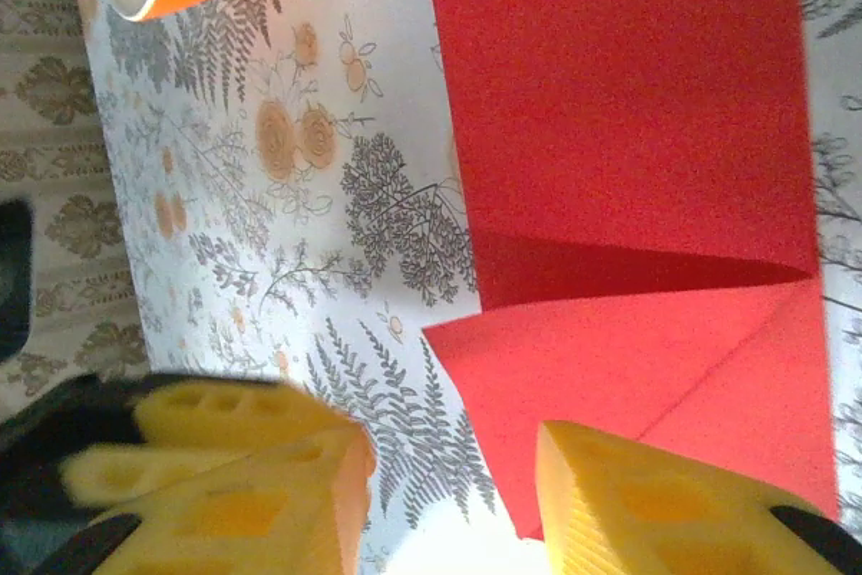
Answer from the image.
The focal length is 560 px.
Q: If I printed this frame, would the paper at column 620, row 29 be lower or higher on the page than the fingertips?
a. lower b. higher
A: b
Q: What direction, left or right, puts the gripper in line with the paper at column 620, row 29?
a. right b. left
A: a
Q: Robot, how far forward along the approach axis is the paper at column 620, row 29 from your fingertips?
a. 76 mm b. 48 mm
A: a
